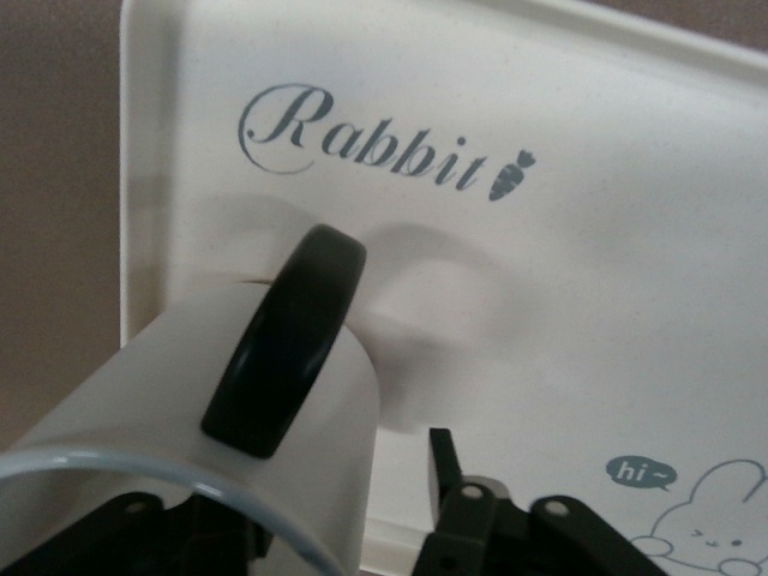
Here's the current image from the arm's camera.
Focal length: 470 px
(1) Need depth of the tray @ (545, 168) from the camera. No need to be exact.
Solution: 13 cm
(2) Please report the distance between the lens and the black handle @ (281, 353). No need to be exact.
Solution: 9 cm
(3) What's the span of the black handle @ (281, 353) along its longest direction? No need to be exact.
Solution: 5 cm
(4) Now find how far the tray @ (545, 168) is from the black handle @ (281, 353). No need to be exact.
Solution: 9 cm
